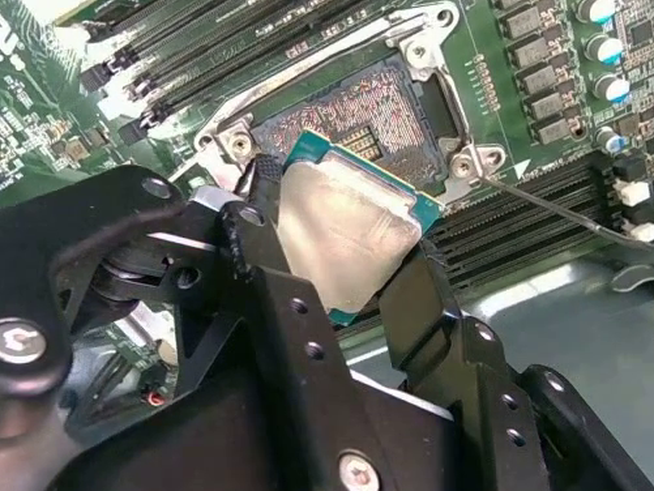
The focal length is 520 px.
> What is the direct line distance between the surface at (197, 303) and the surface at (484, 3) (inches)?
5.4
> What is the direct line distance between the surface at (265, 95) and the surface at (511, 76) (inches)?
3.4
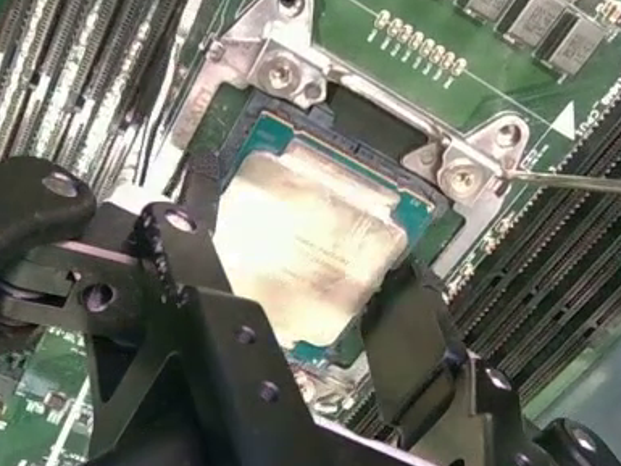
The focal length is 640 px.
> What is the direct line distance between the surface at (218, 463) and the surface at (550, 129) (inches)?
4.4
> What is the direct line distance between the surface at (287, 171) and the surface at (5, 336) (inches)?
2.8
